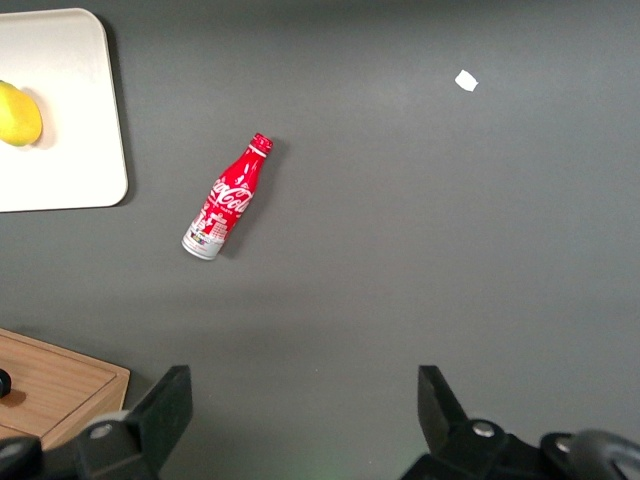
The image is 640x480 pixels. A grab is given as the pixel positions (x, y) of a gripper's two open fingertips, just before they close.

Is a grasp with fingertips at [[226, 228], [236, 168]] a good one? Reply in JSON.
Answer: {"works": false, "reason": "too_narrow"}

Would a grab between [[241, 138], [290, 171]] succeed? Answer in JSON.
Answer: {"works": false, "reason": "off_balance"}

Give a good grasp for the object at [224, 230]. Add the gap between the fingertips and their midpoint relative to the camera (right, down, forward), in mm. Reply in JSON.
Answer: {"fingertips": [[211, 182], [253, 210]], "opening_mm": 71, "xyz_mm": [-129, -61, 540]}

